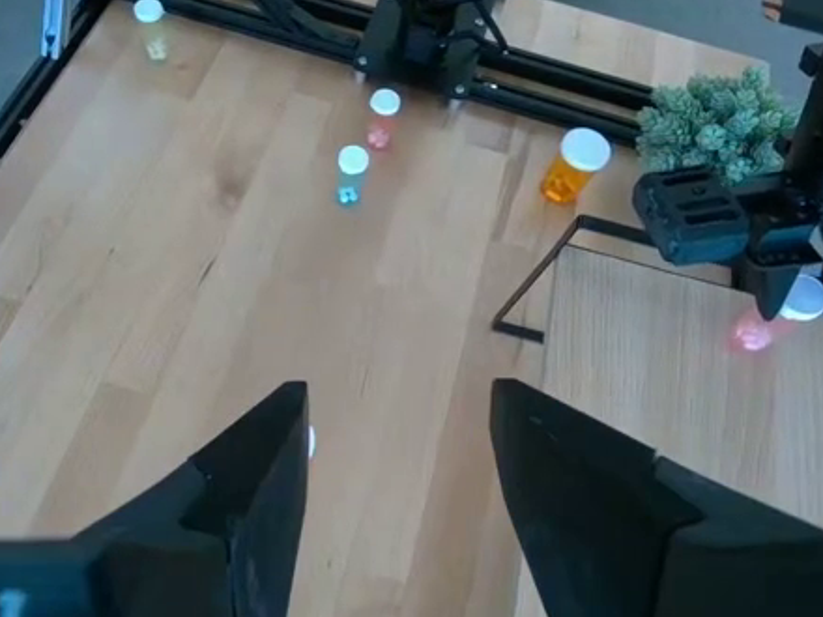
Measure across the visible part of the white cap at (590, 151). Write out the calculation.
Actual size ≈ 4.4 cm
Edges: (563, 138), (606, 160)
Apparent size = √((606 - 563)² + (160 - 138)²) = 48 px
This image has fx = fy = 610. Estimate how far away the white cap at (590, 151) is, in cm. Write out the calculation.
Distance from the camera = focal length · actual size / apparent size = 610 · 4.4 / 48 = 55.9 cm
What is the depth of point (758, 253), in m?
0.290
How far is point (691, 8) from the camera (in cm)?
188.6
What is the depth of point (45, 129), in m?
0.600
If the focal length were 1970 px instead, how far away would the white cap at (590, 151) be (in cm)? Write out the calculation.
Distance from the camera = focal length · actual size / apparent size = 1970 · 4.4 / 48 = 180.6 cm
